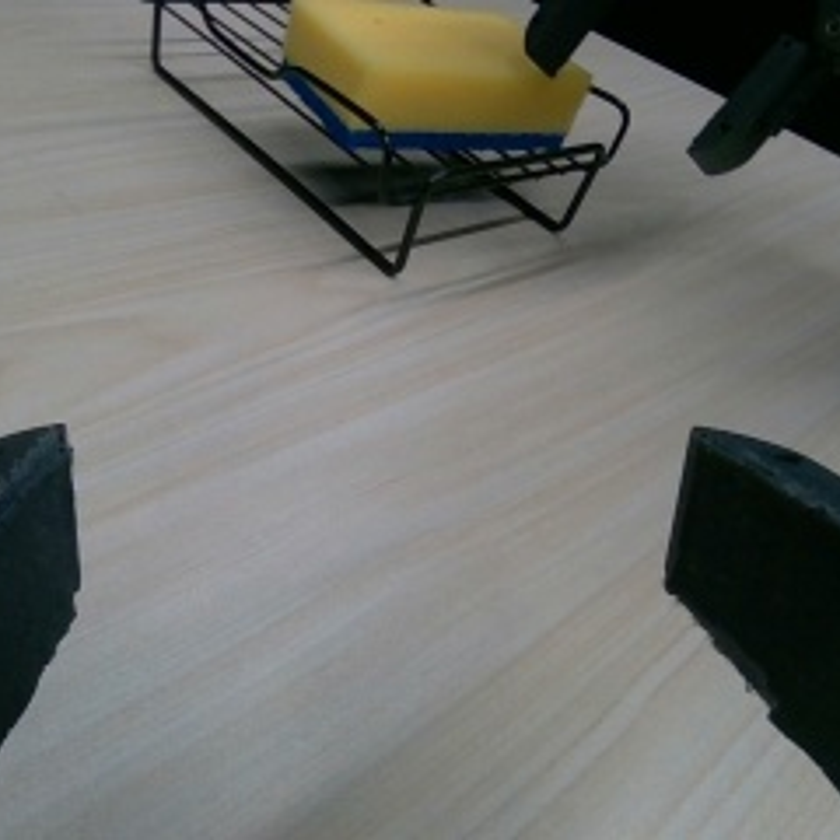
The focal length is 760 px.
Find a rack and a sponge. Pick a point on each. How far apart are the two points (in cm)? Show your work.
Rack: at (435, 183), depth: about 27.7 cm
Sponge: at (428, 64), depth: about 28.0 cm
Offset across the image: about 4.5 cm
Depth offset = 28.0 - 27.7 = 0.3 cm
Total distance = sqrt(offset across the image^2 + depth offset^2) = sqrt(4.5^2 + 0.3^2) = 4.5 cm
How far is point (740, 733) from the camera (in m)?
0.185
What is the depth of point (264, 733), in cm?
16.2
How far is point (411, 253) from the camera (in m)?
0.311
